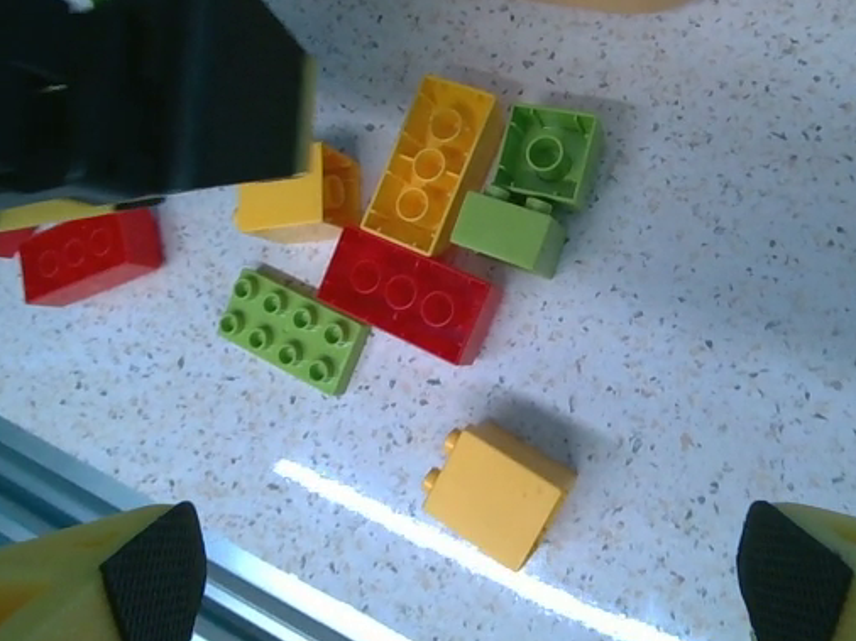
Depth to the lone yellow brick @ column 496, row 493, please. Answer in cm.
21.6 cm, roughly.
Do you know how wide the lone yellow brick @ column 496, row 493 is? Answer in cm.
Probably around 3.9 cm.
